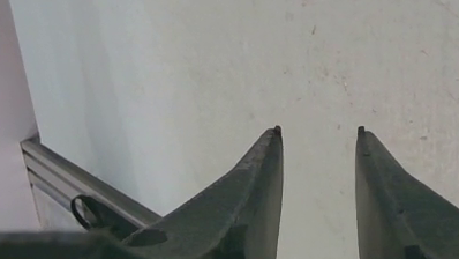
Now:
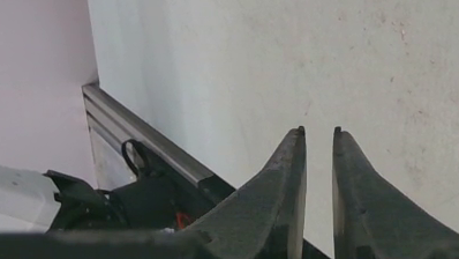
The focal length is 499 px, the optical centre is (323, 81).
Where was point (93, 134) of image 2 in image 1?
[37, 191]
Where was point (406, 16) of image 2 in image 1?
[347, 70]
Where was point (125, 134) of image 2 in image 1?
[72, 190]
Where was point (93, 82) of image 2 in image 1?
[33, 138]
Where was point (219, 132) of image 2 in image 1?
[173, 183]
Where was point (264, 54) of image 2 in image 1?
[214, 107]
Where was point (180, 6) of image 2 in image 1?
[124, 61]
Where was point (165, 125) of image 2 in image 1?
[115, 178]
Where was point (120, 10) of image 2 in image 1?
[59, 66]
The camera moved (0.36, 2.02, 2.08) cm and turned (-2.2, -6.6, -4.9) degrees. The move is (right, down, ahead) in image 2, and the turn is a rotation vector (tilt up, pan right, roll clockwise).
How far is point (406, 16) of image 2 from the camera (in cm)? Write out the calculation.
Same point in image 1: (347, 70)
Lens distortion: small
With the camera's turn undone = (347, 70) rotated by (2.2, 6.6, 4.9) degrees = (407, 55)
Disparity in y = 55 - 16 = 39 px
Pixels from centre = 55 - 81 = -26 px
Depth = (focal length × move down - pixels from centre × move ahead) / disparity = (499 × 2.02 - (-26) × 2.08) / 39 = (1007.98 - (-54.08)) / 39 = 1062.06 / 39 = 27.2 cm
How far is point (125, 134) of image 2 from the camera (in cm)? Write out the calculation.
Same point in image 1: (72, 190)
Lens distortion: small
With the camera's turn undone = (72, 190) rotated by (2.2, 6.6, 4.9) degrees = (135, 147)
Disparity in y = 147 - 134 = 13 px
Pixels from centre = 147 - 81 = 66 px
Depth = (focal length × move down - pixels from centre × move ahead) / disparity = (499 × 2.02 - 66 × 2.08) / 13 = (1007.98 - 137.28) / 13 = 870.7 / 13 = 67.0 cm
